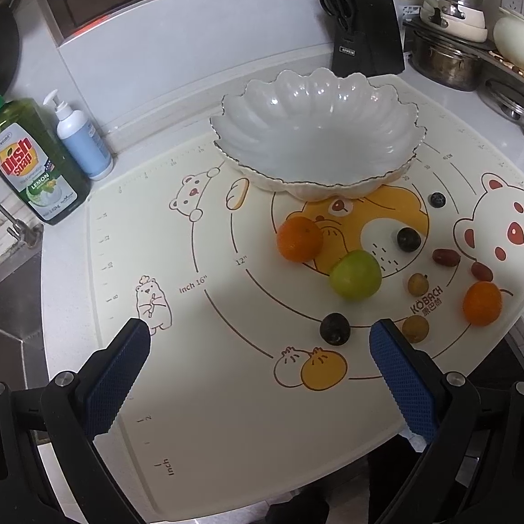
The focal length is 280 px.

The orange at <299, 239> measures 46 millimetres across.
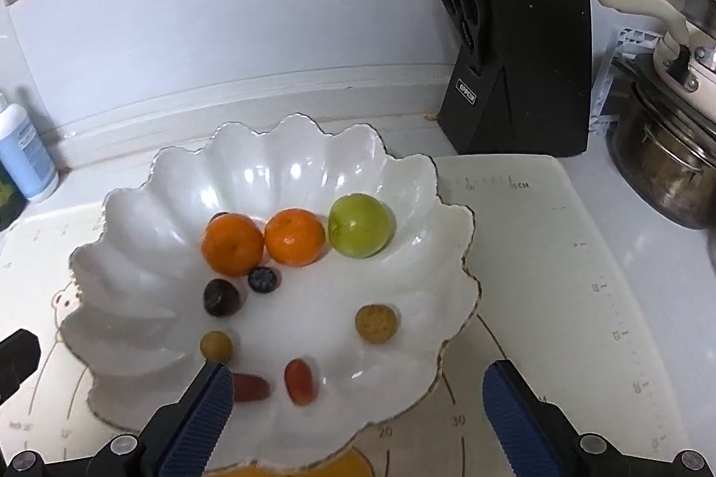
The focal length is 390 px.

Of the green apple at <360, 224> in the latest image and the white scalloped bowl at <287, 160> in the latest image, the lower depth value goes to the green apple.
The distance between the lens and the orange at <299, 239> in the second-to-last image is 262 millimetres.
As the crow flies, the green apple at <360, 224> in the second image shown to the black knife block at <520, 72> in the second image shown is 212 millimetres.
